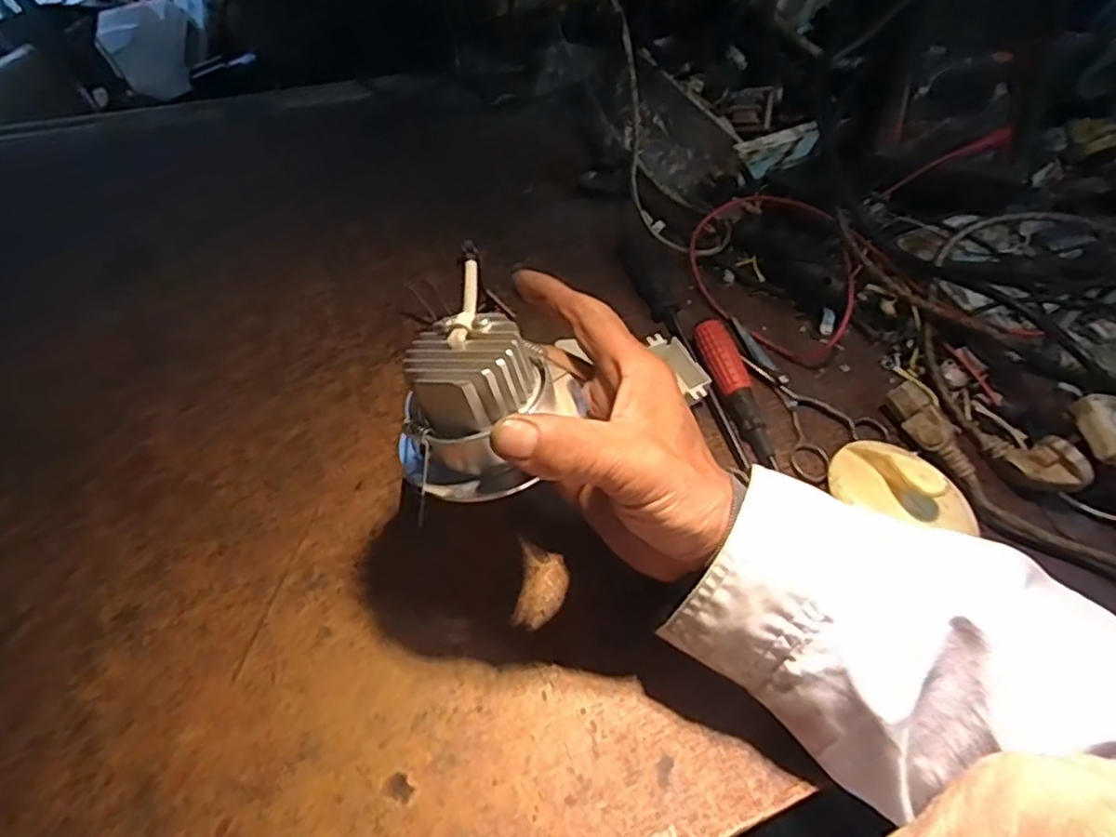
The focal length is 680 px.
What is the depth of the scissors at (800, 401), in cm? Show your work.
Opposite edges: (729, 319), (892, 437)
Physical span across the line of sight ≈ 13.1 cm
Span in pixels = √((892 − 729)² + (437 − 319)²) = 201 px
Depth = focal length × physical span ÷ span in pixels = 680 × 13.1 ÷ 201 = 44.3 cm
